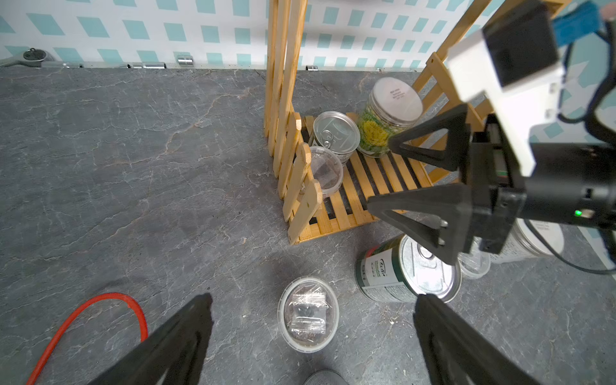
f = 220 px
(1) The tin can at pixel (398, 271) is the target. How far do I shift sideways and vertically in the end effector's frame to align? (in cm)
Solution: 9.2 cm to the right and 8.9 cm down
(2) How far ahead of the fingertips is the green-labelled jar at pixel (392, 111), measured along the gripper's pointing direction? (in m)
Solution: 0.268 m
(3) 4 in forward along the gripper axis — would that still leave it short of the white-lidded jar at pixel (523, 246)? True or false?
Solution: true
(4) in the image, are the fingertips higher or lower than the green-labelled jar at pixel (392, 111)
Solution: lower
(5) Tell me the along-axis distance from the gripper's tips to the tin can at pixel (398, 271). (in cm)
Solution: 10.2 cm
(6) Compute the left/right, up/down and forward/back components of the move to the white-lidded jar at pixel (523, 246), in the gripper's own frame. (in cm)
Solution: 30.9 cm to the right, 12.7 cm down and 18.0 cm forward
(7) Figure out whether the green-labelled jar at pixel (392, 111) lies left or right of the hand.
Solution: right
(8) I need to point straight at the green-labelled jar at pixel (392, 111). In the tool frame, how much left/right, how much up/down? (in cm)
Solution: 12.0 cm to the right and 3.7 cm up
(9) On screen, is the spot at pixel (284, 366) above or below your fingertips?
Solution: below
